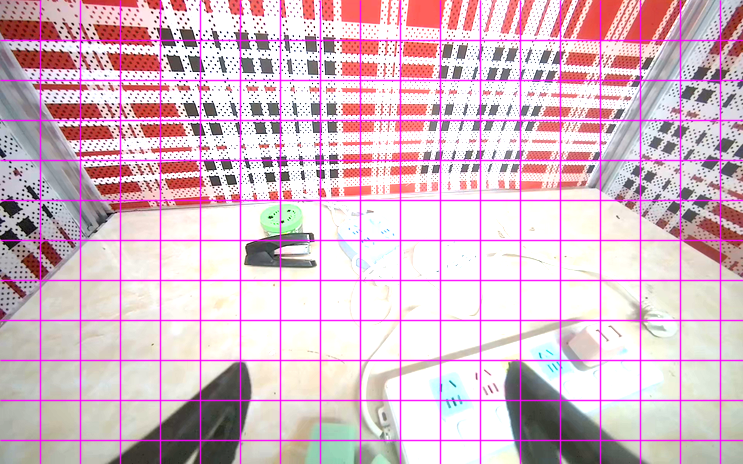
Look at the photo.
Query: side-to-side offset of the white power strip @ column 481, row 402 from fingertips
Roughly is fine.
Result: That's 10 cm to the right.
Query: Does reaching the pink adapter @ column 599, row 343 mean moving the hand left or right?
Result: The pink adapter @ column 599, row 343? right.
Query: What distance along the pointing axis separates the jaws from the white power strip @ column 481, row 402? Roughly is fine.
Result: 9 cm.
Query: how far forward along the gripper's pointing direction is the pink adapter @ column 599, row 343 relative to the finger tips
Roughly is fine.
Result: About 12 cm.
